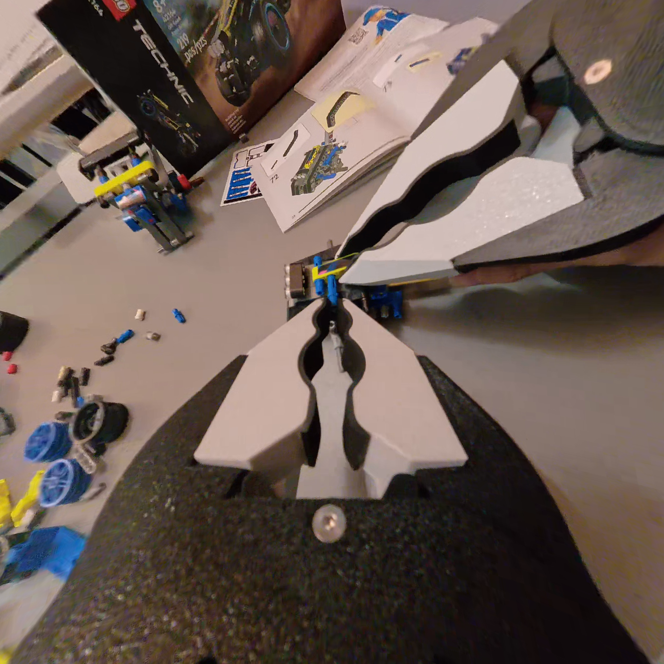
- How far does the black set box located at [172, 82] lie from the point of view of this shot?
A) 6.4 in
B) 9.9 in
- B) 9.9 in
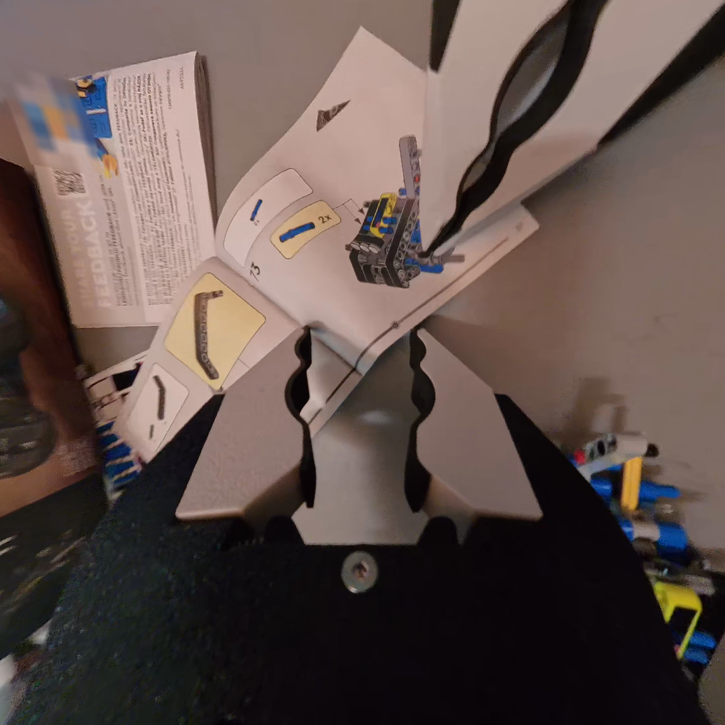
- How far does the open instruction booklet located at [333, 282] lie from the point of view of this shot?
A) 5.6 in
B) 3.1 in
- A) 5.6 in
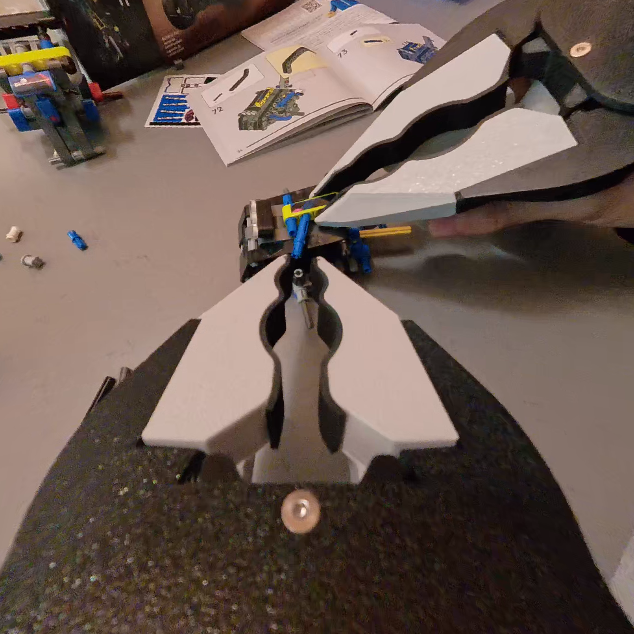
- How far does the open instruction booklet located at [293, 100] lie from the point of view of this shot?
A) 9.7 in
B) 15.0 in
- A) 9.7 in
